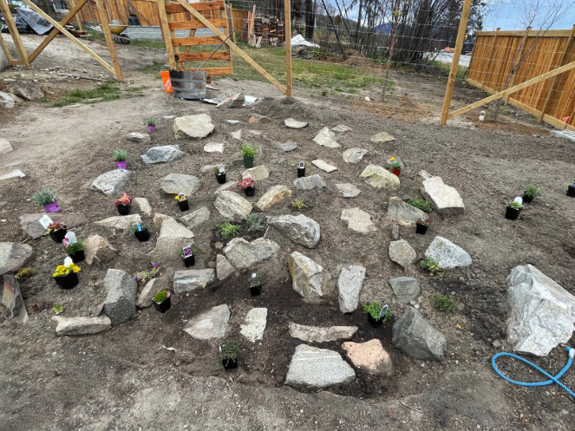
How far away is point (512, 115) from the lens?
7.83 meters

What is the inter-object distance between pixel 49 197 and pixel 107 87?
18.4ft

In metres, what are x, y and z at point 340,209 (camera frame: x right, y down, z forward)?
(0.60, -0.07, 3.44)

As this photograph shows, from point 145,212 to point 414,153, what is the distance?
387 centimetres

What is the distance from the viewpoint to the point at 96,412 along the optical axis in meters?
1.87

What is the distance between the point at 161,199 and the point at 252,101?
3.65m

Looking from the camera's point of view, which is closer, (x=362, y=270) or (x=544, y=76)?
(x=362, y=270)

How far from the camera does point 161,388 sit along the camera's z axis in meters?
1.99

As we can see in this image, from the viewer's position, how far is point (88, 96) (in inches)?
271

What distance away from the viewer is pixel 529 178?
415cm

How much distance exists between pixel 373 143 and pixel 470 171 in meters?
1.44

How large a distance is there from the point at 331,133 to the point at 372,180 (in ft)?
4.75

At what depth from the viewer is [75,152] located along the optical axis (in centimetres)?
440

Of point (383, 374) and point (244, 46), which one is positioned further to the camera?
point (244, 46)

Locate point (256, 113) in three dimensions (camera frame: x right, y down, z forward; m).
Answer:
(-0.60, -1.96, 5.81)

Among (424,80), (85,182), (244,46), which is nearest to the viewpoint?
(85,182)

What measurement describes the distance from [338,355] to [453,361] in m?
0.81

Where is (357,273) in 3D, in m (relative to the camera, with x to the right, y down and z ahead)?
(0.63, 0.52, 2.76)

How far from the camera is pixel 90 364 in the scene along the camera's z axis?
2.12 meters

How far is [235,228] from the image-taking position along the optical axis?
3142 mm

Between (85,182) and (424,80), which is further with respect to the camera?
(424,80)

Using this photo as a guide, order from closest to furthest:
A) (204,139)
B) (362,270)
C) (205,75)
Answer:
(362,270) → (204,139) → (205,75)

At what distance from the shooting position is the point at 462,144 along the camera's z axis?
17.0ft
